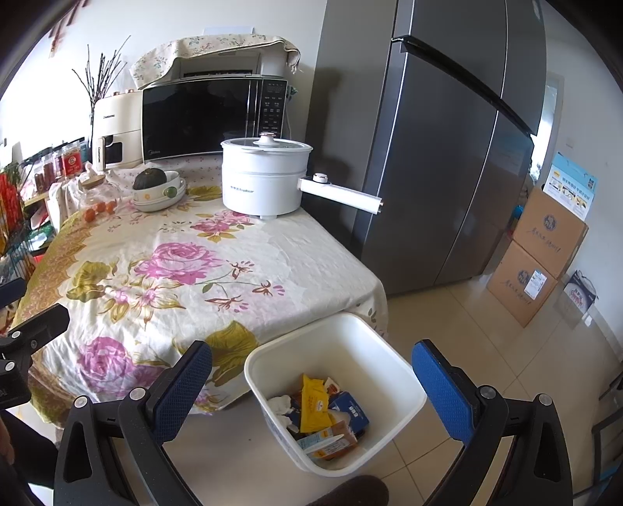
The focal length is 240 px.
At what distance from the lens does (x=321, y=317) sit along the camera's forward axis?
37.9 centimetres

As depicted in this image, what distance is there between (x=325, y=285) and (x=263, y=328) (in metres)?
0.131

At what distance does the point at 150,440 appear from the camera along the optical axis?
0.043 meters

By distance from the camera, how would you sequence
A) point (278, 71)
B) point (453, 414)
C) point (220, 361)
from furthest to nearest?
point (278, 71) > point (220, 361) > point (453, 414)

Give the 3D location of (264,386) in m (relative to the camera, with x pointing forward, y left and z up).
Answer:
(0.400, 0.089, -0.207)

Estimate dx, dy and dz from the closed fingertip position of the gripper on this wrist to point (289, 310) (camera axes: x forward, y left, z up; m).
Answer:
(0.213, 0.036, -0.016)

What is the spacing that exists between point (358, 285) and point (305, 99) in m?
0.871

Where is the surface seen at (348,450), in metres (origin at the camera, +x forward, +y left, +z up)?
(0.391, -0.073, -0.364)

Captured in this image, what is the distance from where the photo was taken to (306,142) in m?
0.930

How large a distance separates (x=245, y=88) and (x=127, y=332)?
676mm

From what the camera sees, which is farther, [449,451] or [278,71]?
[278,71]

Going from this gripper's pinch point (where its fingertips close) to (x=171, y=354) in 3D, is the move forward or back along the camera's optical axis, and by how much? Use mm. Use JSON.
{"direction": "forward", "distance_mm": 142}

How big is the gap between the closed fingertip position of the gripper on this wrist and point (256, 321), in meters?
0.206

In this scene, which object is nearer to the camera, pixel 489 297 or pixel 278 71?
pixel 278 71

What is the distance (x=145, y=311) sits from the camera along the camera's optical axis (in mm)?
293

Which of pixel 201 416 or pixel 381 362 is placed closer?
pixel 381 362

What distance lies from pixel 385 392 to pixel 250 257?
35.6cm

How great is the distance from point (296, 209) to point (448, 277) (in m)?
0.714

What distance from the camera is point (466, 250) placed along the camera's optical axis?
0.833 meters

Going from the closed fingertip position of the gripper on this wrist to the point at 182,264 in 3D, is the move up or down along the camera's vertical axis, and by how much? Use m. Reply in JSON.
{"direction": "up", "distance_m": 0.052}

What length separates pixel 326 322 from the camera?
39.9 centimetres

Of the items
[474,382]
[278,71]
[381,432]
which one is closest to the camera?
[381,432]

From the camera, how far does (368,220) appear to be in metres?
0.591

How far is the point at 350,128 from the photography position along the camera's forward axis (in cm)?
59.4

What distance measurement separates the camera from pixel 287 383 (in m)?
0.461

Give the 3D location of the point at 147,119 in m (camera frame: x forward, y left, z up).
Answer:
(0.465, 0.482, 0.449)

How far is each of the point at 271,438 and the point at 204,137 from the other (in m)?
0.822
